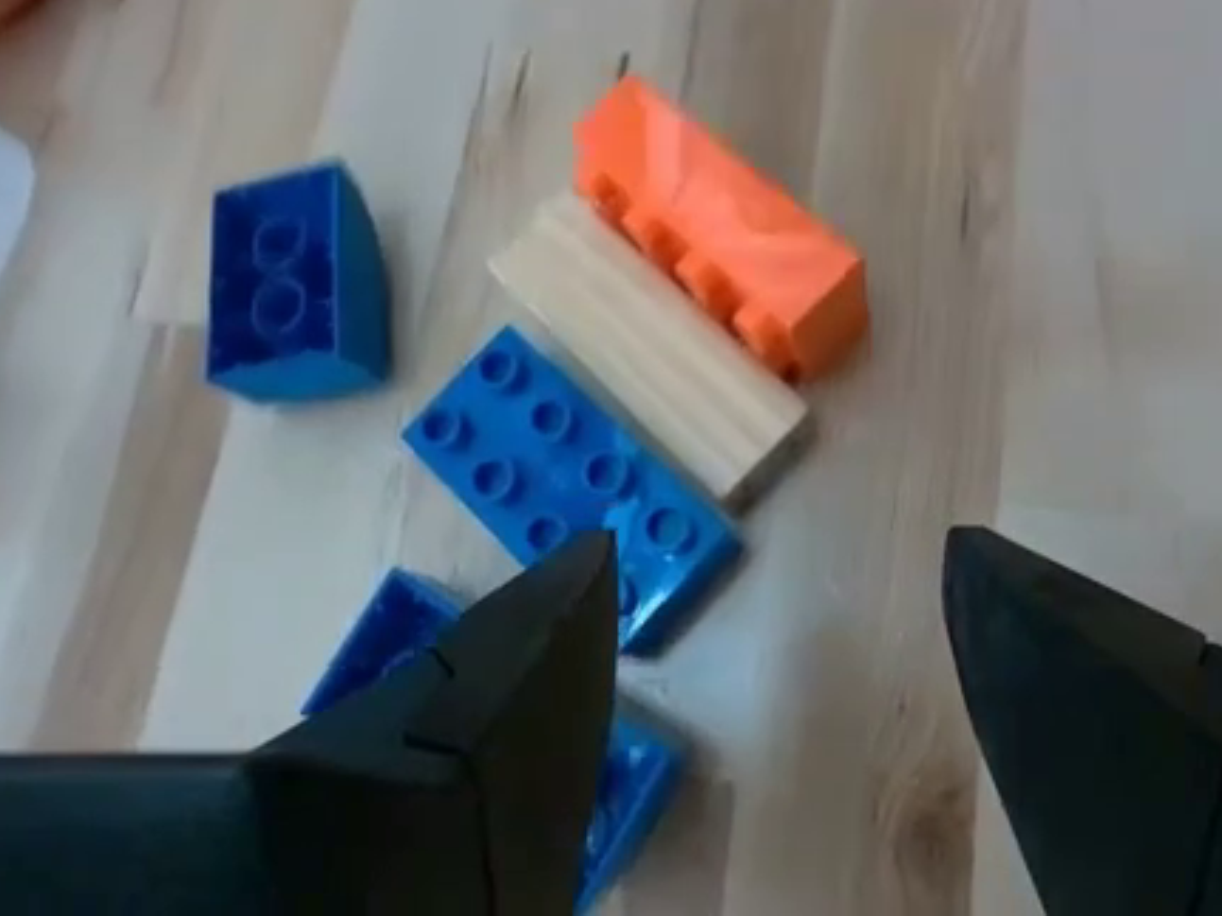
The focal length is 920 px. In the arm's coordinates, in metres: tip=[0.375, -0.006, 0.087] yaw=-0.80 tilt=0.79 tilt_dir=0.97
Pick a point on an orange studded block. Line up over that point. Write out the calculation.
Orange studded block: at (715, 222)
Spot straight below the gripper: (825, 672)
Gap right in the image ≈ -0.013 m
Gap up in the image ≈ 0.077 m
Image right, in the arm's axes = (cos(yaw), sin(yaw)) = (cos(-0.80), sin(-0.80)) = (0.697, -0.717)
Image up, in the arm's axes = (-sin(yaw), cos(yaw)) = (0.717, 0.697)
Move = gap right * image right + gap up * image up = -0.013 * (0.697, -0.717) + 0.077 * (0.717, 0.697) = (0.046, 0.063) m
Goal = tip + move = (0.375, -0.006) + (0.046, 0.063) = (0.421, 0.057) m
Distance to move = sqrt(0.046^2 + 0.063^2) = 0.078 m
Already lined up (within 0.02 m)? 0.078 >= 0.02, so no
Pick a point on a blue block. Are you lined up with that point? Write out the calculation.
Blue block: at (520, 443)
Spot straight below the gripper: (825, 672)
Gap right in the image ≈ -0.056 m
Gap up in the image ≈ 0.042 m
Image right, in the arm's axes = (cos(yaw), sin(yaw)) = (cos(-0.80), sin(-0.80)) = (0.697, -0.717)
Image up, in the arm's axes = (-sin(yaw), cos(yaw)) = (0.717, 0.697)
Move = gap right * image right + gap up * image up = -0.056 * (0.697, -0.717) + 0.042 * (0.717, 0.697) = (-0.009, 0.069) m
Goal = tip + move = (0.375, -0.006) + (-0.009, 0.069) = (0.366, 0.063) m
Distance to move = sqrt((-0.009)^2 + 0.069^2) = 0.070 m
Lined up (within 0.02 m)? 0.070 >= 0.02, so no
